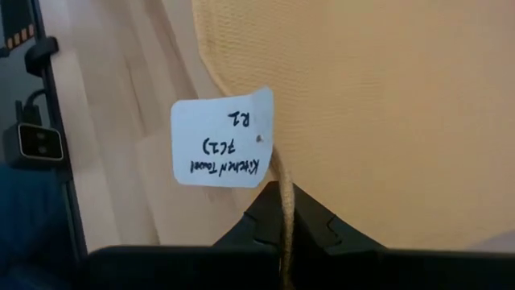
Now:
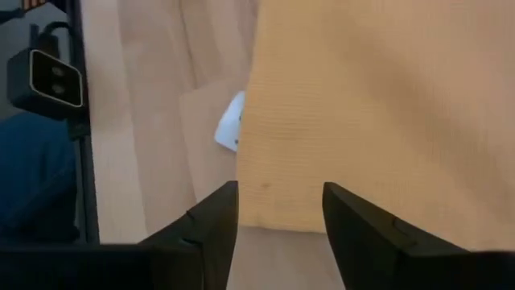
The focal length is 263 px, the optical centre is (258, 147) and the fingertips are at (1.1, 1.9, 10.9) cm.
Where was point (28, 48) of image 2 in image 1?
[16, 123]
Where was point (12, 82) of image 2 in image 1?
[8, 151]
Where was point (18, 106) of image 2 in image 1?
[13, 168]
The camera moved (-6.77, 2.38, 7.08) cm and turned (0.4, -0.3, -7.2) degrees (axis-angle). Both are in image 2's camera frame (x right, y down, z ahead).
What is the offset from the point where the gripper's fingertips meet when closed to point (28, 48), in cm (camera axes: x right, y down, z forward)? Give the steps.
In image 1: (16, 123)
Lens distortion: small
With the camera's turn undone = (16, 123) rotated by (-0.4, 0.3, 7.2) degrees = (24, 95)
Disparity in y = 95 - 48 = 47 px
Pixels from centre = 95 - 147 = -52 px
Depth = (focal length · move down - pixels from centre · move ahead) / disparity = (263 · 2.38 - (-52) · 7.08) / 47 = (625.94 - (-368.16)) / 47 = 994.1 / 47 = 21.2 cm
Right of the camera ≈ -18.8 cm
Down from the camera ≈ -8.0 cm
From the fingertips = (right, down, depth) - fingertips = (-18.8, -8.0, 21.2) - (1.1, 1.9, 10.9) = (-19.9, -9.9, 10.3) cm
Between the fingers? no
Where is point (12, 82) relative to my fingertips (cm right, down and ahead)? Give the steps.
In image 1: (8, 151)
Lens distortion: small
With the camera's turn undone = (8, 151) rotated by (-0.4, 0.3, 7.2) degrees = (12, 122)
Disparity in y = 122 - 82 = 40 px
Pixels from centre = 122 - 147 = -25 px
Depth = (focal length · move down - pixels from centre · move ahead) / disparity = (263 · 2.38 - (-25) · 7.08) / 40 = (625.94 - (-177)) / 40 = 802.94 / 40 = 20.1 cm
Right of the camera ≈ -19.1 cm
Down from the camera ≈ -5.0 cm
From the fingertips = (right, down, depth) - fingertips = (-19.1, -5.0, 20.1) - (1.1, 1.9, 10.9) = (-20.2, -6.9, 9.2) cm
Between the fingers? no
